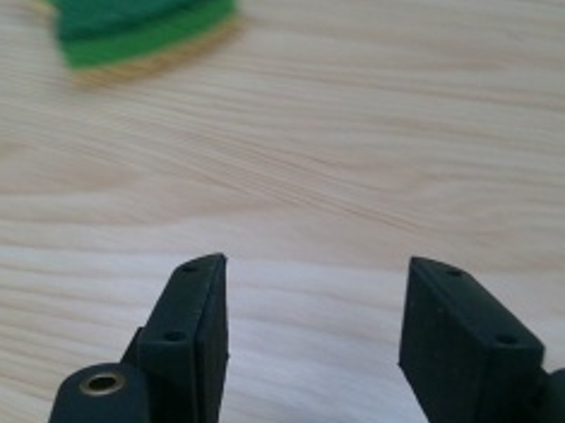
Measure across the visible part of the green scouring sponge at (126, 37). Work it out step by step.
Physical span ~ 7.1 cm
Endpoints: (58, 37), (222, 37)
Span in pixels = 222 - 58 = 164 px
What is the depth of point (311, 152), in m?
0.187
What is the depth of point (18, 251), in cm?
16.8
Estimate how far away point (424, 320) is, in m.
0.092
